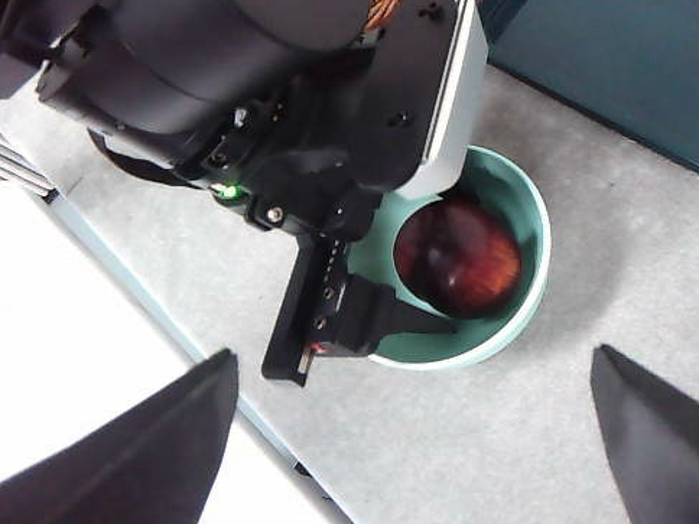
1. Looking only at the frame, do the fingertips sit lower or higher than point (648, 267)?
lower
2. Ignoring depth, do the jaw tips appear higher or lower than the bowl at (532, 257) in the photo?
lower
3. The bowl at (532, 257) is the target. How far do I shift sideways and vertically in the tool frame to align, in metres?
0.057 right, 0.064 down
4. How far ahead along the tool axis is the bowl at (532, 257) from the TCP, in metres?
0.184
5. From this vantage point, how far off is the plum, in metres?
0.306
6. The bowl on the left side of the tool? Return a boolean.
false
